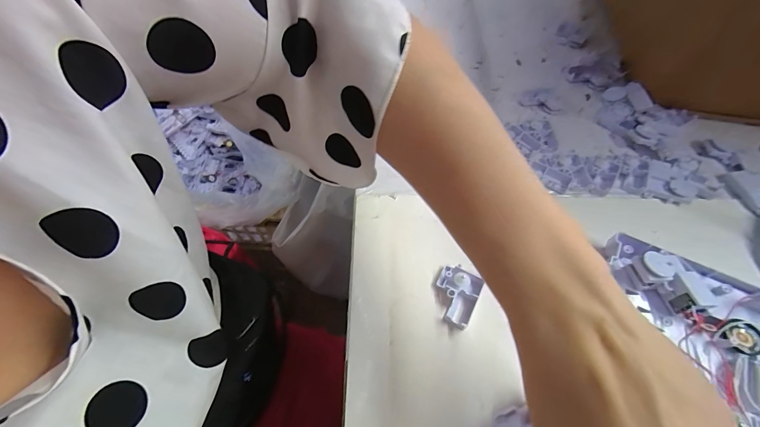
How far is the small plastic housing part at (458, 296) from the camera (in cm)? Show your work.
Edge pixels: (465, 270), (445, 322)
Real size ≈ 4.6 cm
Size in the image = sqrt((465 - 445)^2 + (322 - 270)^2) = 56 px
Focal length ≈ 330 px
Distance = focal length * real size / size in the image = 330 * 4.6 / 56 = 27.1 cm
